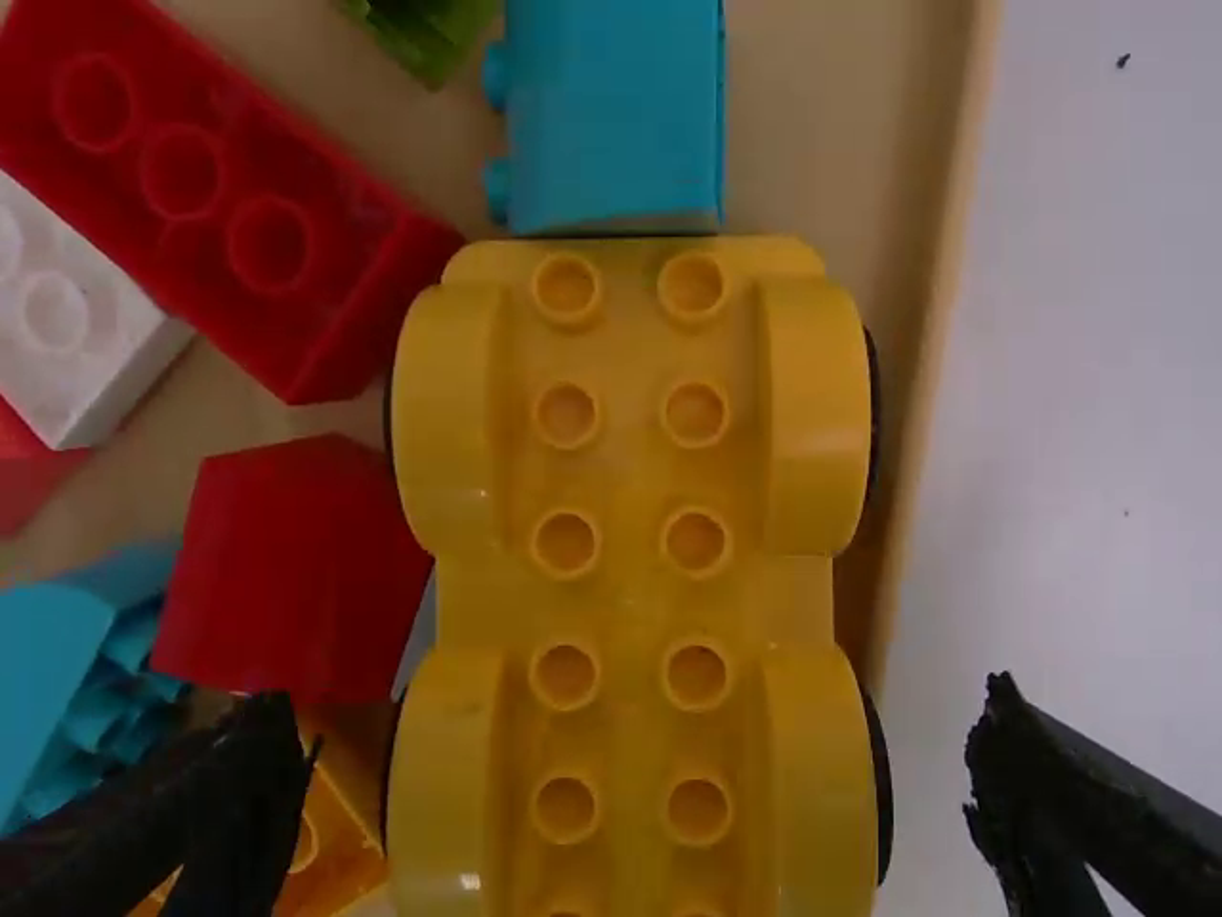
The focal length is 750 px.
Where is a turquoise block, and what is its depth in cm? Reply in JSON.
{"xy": [608, 115], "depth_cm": 8.7}
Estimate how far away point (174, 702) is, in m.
0.123
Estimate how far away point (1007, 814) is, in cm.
8.5
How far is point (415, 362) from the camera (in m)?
0.083
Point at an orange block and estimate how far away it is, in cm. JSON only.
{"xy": [340, 831], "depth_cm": 11.1}
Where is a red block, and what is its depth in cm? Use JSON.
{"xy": [296, 562], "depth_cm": 9.7}
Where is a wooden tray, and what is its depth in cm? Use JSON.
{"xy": [930, 365], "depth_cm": 10.7}
